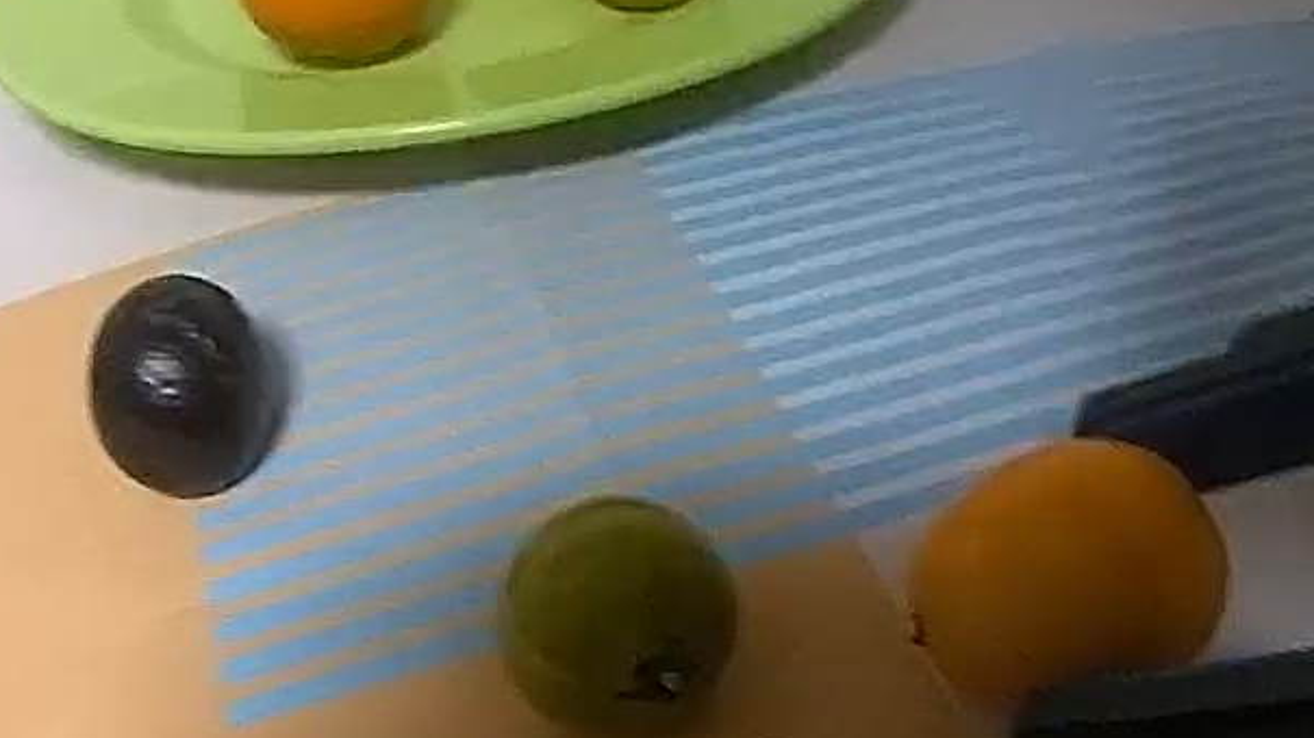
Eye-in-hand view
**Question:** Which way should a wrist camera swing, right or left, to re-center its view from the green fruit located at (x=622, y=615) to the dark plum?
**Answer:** Left.

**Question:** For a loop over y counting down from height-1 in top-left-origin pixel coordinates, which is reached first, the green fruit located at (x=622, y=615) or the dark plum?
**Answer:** The green fruit.

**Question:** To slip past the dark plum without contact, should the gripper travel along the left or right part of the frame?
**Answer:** Right.

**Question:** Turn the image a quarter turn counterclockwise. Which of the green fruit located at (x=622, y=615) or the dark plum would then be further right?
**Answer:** The green fruit.

